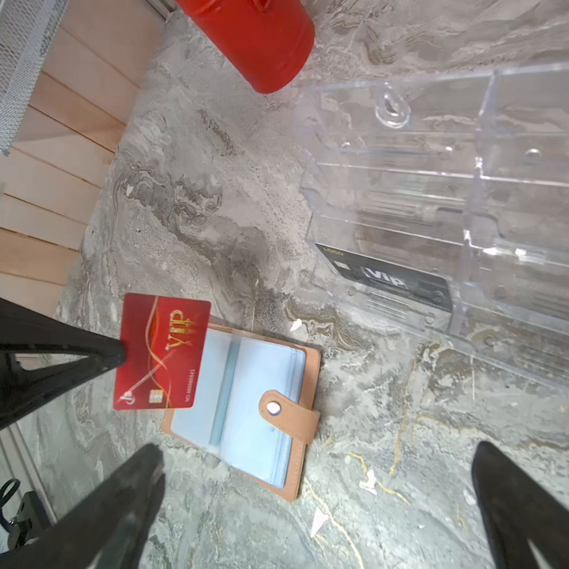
In the wrist camera, up or down from the end effector centerline, how far is the red cup? In centimetres, please. Tell me briefly. A correction of 15.0 cm up.
What's the remaining forward stroke to the red cup? In centimetres, please. Tell me briefly. Something like 30.4 cm.
Find the left/right offset of the red credit card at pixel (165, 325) relative to the tips of the gripper. In centimetres, please. Answer in a sentence. It comes to 10.2 cm to the left.
